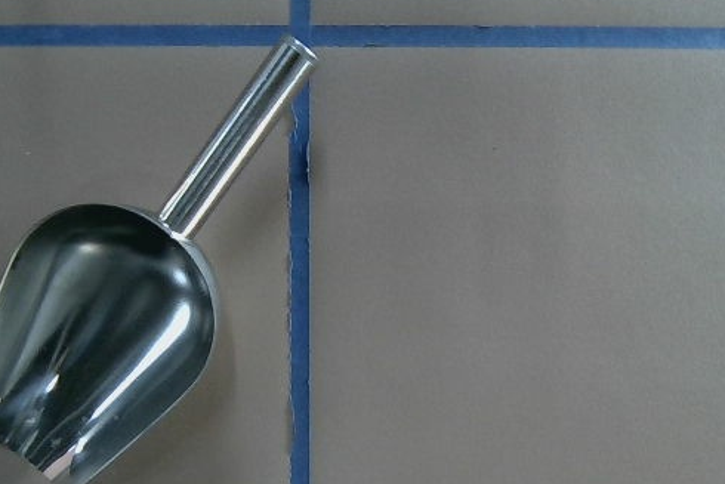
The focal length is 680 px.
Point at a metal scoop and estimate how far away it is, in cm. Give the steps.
Pixel: (99, 335)
Edge pixels: (10, 450), (301, 42)
Size in the image = √((301 - 10)² + (450 - 42)²) = 501 px
Physical size ≈ 23.0 cm
Distance from the camera = focal length × physical size / size in the image = 680 × 23.0 / 501 = 31.2 cm
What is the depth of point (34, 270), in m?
0.305
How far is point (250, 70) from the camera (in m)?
0.333
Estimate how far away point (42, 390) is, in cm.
31.9
